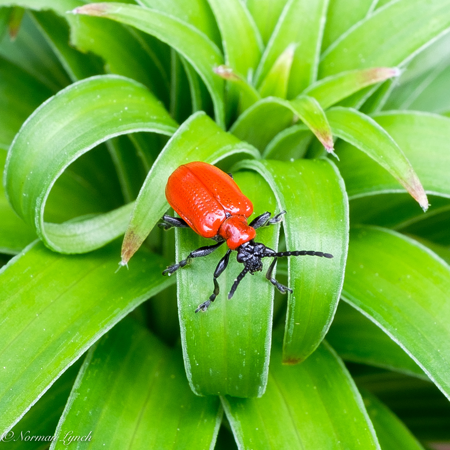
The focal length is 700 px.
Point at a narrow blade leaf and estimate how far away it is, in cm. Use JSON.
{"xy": [308, 235], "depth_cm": 3.8}
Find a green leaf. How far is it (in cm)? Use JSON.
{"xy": [227, 321], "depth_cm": 3.7}
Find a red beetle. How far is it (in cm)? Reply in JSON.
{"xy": [220, 223], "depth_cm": 4.4}
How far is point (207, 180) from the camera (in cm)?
4.2
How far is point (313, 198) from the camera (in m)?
0.040
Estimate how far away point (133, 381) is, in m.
0.043
